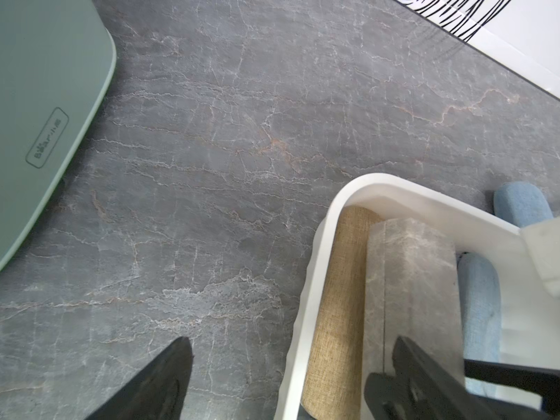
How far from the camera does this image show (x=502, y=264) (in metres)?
0.22

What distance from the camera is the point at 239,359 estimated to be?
192 millimetres

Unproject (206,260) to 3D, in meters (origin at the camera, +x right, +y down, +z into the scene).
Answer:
(-0.062, 0.040, 0.205)

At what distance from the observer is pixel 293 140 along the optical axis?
252 millimetres

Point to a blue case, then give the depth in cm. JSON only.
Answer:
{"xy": [480, 308], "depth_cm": 20.8}

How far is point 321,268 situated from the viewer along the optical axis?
0.15m

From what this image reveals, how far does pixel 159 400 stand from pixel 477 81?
0.51 metres

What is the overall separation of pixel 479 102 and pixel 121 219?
1.576ft

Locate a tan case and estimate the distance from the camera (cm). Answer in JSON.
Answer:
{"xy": [337, 308], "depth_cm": 18.0}

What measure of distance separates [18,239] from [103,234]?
0.148ft

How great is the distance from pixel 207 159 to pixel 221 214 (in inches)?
2.02

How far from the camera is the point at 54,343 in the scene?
172 millimetres

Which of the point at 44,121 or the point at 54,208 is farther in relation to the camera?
the point at 54,208

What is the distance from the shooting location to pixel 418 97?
1.022 ft

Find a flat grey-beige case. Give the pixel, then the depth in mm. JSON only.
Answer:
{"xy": [415, 275], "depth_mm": 144}

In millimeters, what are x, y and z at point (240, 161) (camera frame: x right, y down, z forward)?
(-38, -45, 233)

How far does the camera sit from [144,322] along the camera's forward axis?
0.609ft

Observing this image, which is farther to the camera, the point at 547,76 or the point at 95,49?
the point at 547,76

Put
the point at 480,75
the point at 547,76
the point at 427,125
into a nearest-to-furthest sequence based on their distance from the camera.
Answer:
1. the point at 427,125
2. the point at 480,75
3. the point at 547,76

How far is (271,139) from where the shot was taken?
0.25m
